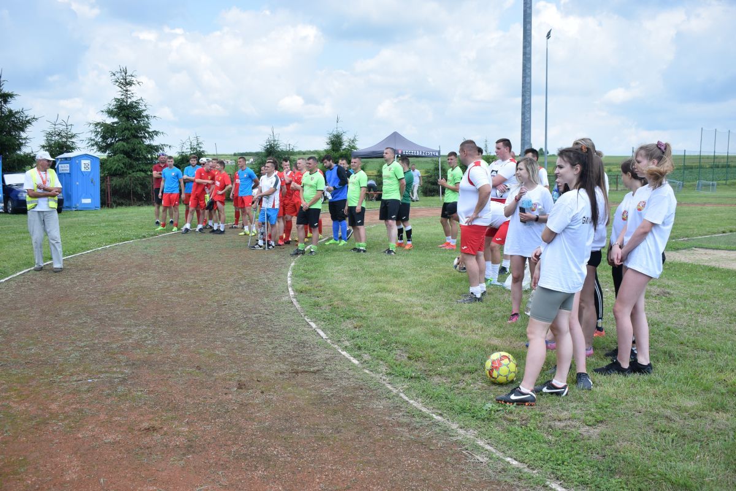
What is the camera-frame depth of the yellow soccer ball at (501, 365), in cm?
512.1
